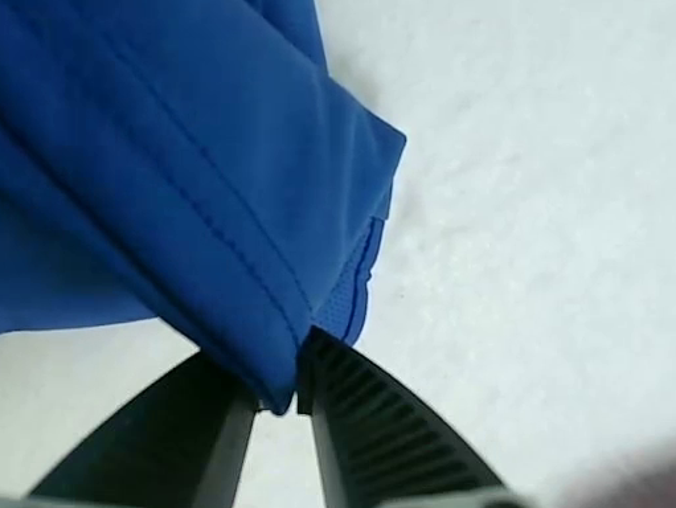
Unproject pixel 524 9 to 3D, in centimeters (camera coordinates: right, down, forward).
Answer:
(5.0, -6.5, 16.4)

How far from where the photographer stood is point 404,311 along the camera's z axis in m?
0.176

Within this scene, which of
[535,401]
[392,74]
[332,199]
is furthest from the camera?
[535,401]

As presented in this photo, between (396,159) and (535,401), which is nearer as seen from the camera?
(396,159)

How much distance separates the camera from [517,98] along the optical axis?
0.169 m

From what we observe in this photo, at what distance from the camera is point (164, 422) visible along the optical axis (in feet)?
0.321

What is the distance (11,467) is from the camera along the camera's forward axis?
0.525 feet

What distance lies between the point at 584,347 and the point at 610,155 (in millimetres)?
58

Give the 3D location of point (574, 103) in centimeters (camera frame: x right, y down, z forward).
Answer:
(6.6, -4.2, 17.3)

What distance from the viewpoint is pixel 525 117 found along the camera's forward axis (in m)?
0.171

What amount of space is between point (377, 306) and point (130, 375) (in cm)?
7.2

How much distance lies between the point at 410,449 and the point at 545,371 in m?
0.110

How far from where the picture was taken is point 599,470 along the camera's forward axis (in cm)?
20.3

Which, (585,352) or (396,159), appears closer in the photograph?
(396,159)

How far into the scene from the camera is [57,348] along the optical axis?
15.6 centimetres

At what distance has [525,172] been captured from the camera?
6.87 inches

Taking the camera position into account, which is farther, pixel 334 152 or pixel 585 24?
pixel 585 24

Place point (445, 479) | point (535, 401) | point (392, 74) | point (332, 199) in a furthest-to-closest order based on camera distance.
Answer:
point (535, 401)
point (392, 74)
point (332, 199)
point (445, 479)

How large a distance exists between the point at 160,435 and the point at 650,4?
0.556 ft

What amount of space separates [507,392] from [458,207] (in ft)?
0.199

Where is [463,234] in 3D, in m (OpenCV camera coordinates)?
(0.036, -0.006, 0.175)

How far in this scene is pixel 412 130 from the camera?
0.165 m

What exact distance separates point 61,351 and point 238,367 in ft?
0.217
